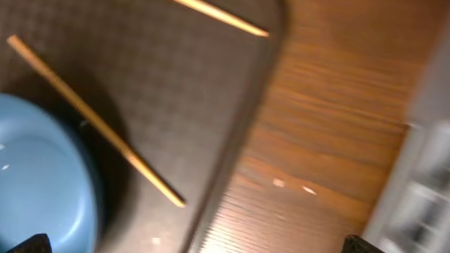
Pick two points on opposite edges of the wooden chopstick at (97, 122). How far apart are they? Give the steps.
Actual size ≈ 24.8 cm
Edge pixels: (9, 37), (183, 206)
Size in pixels = sqrt((183 - 9)^2 + (206 - 37)^2) = 243 px
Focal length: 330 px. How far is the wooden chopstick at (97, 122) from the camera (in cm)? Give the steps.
Depth = focal length * actual size / size in pixels = 330 * 24.8 / 243 = 33.7 cm
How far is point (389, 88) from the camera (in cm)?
25.6
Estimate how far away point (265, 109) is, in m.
0.282
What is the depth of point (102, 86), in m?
0.316
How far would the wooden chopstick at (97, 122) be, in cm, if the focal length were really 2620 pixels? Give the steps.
Depth = focal length * actual size / size in pixels = 2620 * 24.8 / 243 = 267.4 cm
